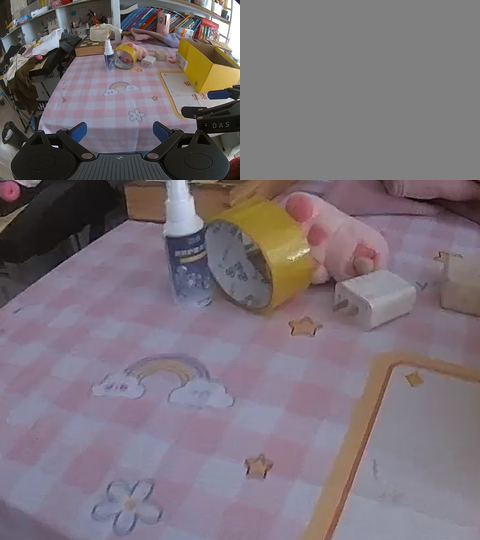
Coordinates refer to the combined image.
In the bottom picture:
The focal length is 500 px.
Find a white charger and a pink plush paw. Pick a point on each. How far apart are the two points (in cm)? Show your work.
White charger: pixel (374, 299), depth ≈ 36.3 cm
Pink plush paw: pixel (340, 244), depth ≈ 38.3 cm
Gap in the image plane ≈ 5.6 cm
Depth gap = 38.3 − 36.3 = 2.0 cm
Straight-line distance = √(gap in the image plane² + depth gap²) = √(5.6² + 2.0²) = 5.9 cm
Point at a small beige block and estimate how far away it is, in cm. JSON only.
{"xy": [465, 287], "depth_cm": 38.3}
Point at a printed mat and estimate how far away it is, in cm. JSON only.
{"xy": [414, 494], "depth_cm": 27.0}
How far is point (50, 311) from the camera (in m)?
0.41
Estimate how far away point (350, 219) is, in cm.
38.7
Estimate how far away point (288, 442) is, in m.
0.30
